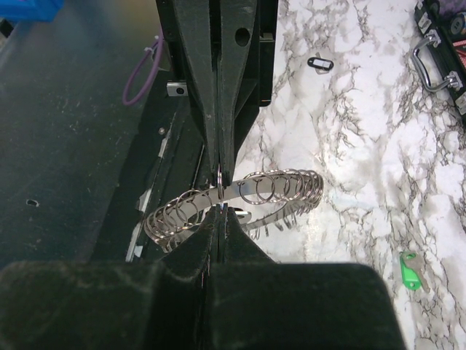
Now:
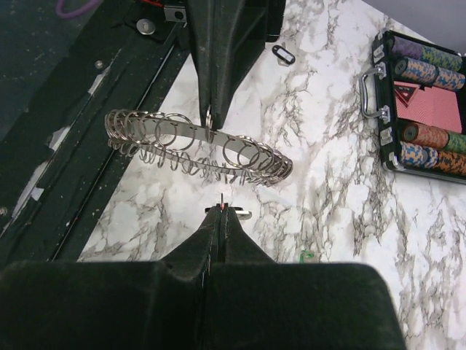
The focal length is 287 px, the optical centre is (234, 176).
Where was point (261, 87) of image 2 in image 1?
[306, 101]
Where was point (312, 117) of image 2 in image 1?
[368, 111]
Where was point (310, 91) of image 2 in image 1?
[359, 87]
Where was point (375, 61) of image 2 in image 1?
[423, 32]
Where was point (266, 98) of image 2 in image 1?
[314, 110]
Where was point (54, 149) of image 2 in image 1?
[143, 210]
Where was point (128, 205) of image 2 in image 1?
hidden
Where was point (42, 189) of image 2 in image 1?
[141, 246]
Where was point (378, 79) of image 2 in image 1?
[433, 48]
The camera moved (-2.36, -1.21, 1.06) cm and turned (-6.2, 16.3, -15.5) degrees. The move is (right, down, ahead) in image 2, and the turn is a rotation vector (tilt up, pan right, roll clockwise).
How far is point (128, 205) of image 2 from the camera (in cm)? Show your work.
Match in image 1: hidden, so can't triangulate
Estimated depth ~ 38.8 cm
